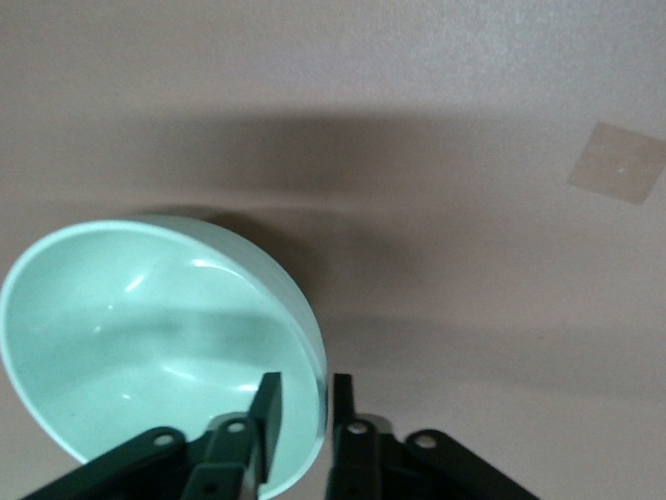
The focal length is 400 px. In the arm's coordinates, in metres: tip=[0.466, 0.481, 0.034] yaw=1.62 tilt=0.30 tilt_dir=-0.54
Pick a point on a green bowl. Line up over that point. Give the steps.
Green bowl: at (146, 333)
Going straight down, the gripper lands at: (325, 345)
Offset right in the image: about -0.088 m
Offset up in the image: about 0.006 m
Image right, in the arm's axes = (cos(yaw), sin(yaw)) = (cos(1.62), sin(1.62)) = (-0.049, 0.999)
Image up, in the arm's axes = (-sin(yaw), cos(yaw)) = (-0.999, -0.049)
Move = offset right * image right + offset up * image up = -0.088 * (-0.049, 0.999) + 0.006 * (-0.999, -0.049) = (-0.002, -0.088) m
Goal = tip + move = (0.466, 0.481) + (-0.002, -0.088) = (0.464, 0.393) m
Distance to move = sqrt((-0.002)^2 + (-0.088)^2) = 0.088 m
Already lined up (within 0.02 m)? 0.088 >= 0.02, so no
